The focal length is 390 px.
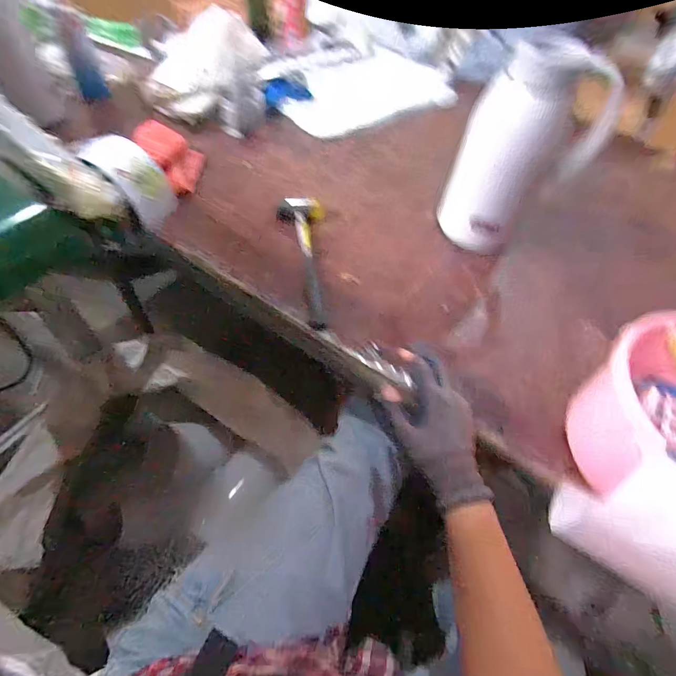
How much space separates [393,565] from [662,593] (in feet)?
1.745

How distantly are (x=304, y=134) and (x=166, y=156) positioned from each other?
0.305 metres

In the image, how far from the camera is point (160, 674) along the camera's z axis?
0.346 meters

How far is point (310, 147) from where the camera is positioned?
2.741 feet

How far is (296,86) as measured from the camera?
919 millimetres

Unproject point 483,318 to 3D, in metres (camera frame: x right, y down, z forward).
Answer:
(0.226, -0.030, 0.600)

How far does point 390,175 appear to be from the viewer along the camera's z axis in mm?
811

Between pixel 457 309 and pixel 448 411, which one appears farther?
pixel 457 309

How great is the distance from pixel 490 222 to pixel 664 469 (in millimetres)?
434

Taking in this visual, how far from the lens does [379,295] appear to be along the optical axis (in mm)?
605

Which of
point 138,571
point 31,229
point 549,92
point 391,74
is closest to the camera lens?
point 31,229

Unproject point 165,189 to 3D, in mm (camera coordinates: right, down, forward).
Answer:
(-190, -163, 425)

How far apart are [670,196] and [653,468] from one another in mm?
860

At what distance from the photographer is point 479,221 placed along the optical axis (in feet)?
2.126

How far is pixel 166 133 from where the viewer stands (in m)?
0.711

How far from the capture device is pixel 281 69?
1.015m

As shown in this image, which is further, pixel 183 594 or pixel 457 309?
pixel 457 309

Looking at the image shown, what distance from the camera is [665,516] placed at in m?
0.335

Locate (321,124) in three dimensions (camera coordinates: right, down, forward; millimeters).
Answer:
(-36, -484, 878)

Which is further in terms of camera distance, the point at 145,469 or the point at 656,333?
the point at 145,469

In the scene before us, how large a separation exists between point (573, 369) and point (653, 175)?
739 mm

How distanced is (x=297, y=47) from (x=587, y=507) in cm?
124.6

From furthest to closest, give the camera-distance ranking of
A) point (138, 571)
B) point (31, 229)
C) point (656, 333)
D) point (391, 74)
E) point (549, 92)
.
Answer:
1. point (391, 74)
2. point (138, 571)
3. point (549, 92)
4. point (656, 333)
5. point (31, 229)
